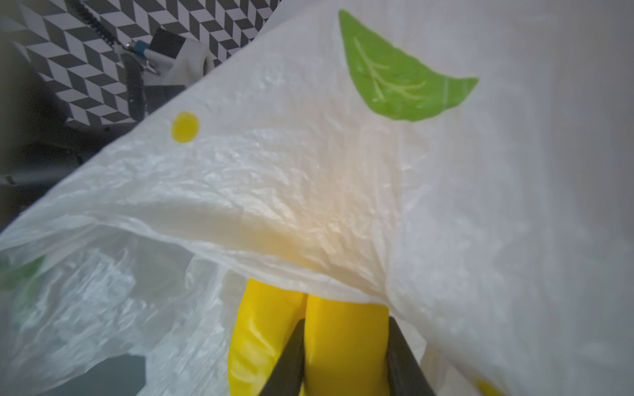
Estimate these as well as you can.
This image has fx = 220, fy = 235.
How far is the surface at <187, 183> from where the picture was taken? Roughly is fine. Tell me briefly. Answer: Close to 8 cm.
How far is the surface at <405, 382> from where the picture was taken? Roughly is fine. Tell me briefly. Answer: Close to 6 cm.
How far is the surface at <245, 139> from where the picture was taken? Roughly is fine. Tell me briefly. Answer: Close to 8 cm.
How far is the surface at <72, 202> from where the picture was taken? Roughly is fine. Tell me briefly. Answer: Close to 8 cm.
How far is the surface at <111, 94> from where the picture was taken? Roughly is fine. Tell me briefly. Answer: Close to 43 cm.
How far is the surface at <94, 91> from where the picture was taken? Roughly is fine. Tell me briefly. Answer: Close to 41 cm.
